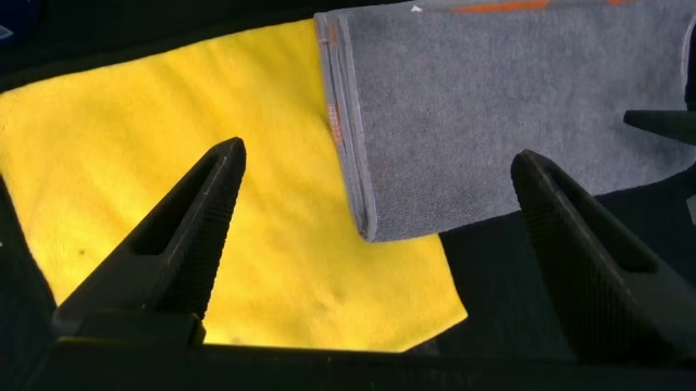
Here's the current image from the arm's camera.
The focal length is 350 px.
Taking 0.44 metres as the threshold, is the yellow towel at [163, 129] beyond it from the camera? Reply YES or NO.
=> NO
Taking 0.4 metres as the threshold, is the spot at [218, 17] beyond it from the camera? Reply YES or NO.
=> NO
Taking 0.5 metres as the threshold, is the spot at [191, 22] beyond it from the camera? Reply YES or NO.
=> NO
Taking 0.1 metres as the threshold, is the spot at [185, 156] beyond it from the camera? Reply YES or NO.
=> YES
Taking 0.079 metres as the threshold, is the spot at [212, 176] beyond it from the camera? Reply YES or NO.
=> YES
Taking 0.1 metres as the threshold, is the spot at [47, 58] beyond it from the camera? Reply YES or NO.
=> YES
